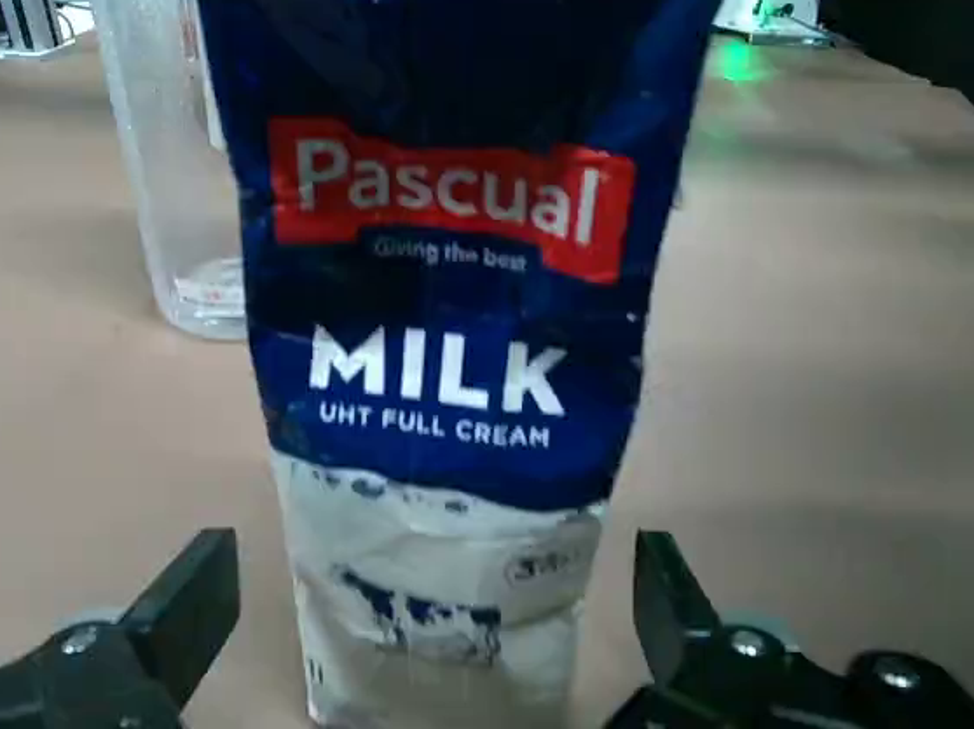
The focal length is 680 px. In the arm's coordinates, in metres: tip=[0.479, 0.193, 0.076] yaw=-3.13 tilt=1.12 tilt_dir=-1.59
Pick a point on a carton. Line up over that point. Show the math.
Carton: at (447, 330)
Going straight down, the gripper lands at: (436, 710)
Error right in the image ≈ 0.001 m
Error up in the image ≈ -0.009 m (measured in the arm's xy plane; from this camera angle, the point appears above the landing spot)
Image right, in the arm's axes = (cos(yaw), sin(yaw)) = (cos(-3.13), sin(-3.13)) = (-1.000, -0.012)
Image up, in the arm's axes = (-sin(yaw), cos(yaw)) = (0.012, -1.000)
Move = error right × image right + error up × image up = 0.001 × (-1.000, -0.012) + (-0.009) × (0.012, -1.000) = (-0.001, 0.009) m
Goal = tip + move = (0.479, 0.193) + (-0.001, 0.009) = (0.478, 0.202) m
Length of the move = √((-0.001)² + 0.009²) = 0.009 m
Lined up before moving (within 0.02 m)? 0.009 < 0.02, so yes
